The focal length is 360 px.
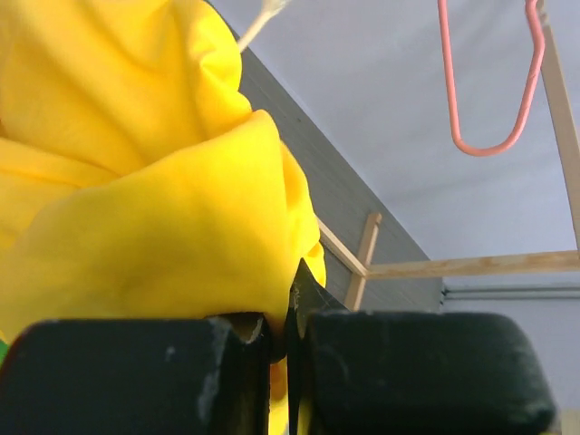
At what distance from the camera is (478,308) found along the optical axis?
3.026ft

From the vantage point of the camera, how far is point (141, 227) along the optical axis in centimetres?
8.1

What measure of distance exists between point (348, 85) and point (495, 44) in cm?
20.9

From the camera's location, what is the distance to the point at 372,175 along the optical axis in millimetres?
722

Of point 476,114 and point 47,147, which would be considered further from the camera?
point 476,114

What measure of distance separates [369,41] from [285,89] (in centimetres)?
16.4

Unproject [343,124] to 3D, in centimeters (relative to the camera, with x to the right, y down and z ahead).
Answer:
(9.5, -17.0, 63.9)

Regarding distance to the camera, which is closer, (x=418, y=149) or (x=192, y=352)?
(x=192, y=352)

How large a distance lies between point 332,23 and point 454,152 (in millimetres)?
299

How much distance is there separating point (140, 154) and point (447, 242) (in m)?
0.82

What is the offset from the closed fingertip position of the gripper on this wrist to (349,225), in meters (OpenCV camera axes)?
(0.113, -0.007, 0.521)

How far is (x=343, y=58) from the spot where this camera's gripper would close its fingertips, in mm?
476

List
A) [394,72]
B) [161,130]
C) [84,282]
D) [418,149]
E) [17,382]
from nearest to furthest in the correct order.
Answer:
[17,382], [84,282], [161,130], [394,72], [418,149]

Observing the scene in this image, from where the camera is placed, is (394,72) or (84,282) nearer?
(84,282)

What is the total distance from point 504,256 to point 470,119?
218mm

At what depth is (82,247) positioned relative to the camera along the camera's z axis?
0.268 feet

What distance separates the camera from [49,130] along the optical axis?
4.36 inches

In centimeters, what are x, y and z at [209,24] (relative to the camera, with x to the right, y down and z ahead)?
(-2.5, -6.1, 11.0)

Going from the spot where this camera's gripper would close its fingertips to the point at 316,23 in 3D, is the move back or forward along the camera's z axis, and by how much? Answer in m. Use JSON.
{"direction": "forward", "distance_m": 0.358}

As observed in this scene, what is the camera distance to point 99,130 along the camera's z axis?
10.9 centimetres

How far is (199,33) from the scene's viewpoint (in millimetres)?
106

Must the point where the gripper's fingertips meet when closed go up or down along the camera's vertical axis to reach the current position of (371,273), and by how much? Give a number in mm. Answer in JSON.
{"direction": "down", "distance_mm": 78}

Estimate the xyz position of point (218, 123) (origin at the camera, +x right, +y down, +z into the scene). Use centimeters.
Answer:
(-2.1, -2.8, 10.3)

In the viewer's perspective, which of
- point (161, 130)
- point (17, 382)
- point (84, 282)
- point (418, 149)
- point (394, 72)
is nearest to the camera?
point (17, 382)

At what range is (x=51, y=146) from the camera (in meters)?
0.11

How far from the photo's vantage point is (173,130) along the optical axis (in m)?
0.11

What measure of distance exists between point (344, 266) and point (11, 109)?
1.854ft
